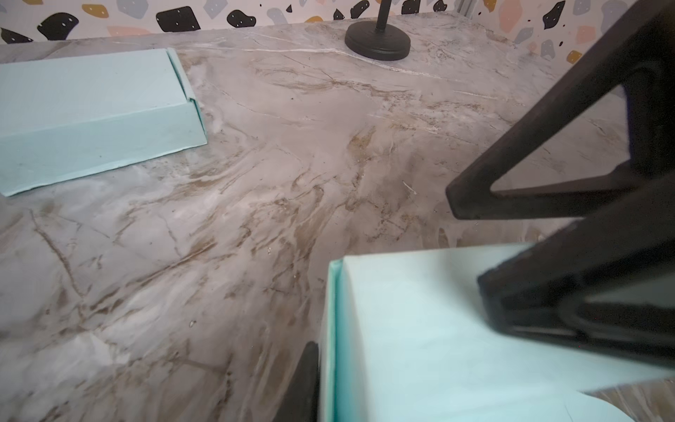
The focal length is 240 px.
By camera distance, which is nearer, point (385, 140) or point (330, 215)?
point (330, 215)

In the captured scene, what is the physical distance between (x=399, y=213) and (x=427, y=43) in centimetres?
40.5

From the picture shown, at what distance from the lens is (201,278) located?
164 mm

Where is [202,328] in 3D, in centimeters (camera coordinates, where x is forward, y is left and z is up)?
(14.7, 8.1, -6.2)

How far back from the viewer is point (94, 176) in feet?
0.66

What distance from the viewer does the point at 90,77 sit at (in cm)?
20.7

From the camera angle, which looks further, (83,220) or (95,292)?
(83,220)

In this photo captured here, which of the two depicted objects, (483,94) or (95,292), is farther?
(483,94)

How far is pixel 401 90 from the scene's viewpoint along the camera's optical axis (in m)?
0.34

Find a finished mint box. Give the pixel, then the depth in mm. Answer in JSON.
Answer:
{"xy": [91, 109], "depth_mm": 186}

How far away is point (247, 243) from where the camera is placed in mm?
183

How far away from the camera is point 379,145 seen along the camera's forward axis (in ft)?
0.87

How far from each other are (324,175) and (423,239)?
106mm

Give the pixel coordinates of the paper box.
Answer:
(419,329)

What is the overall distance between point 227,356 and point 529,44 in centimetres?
79.7

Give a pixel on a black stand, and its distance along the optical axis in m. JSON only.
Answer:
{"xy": [378, 39], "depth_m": 0.389}

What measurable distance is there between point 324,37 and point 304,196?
1.130ft

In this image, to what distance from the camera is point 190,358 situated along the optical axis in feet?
0.45

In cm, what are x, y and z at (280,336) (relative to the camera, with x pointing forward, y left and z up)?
(15.0, 3.3, -6.8)

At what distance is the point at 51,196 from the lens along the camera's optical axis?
0.19 m
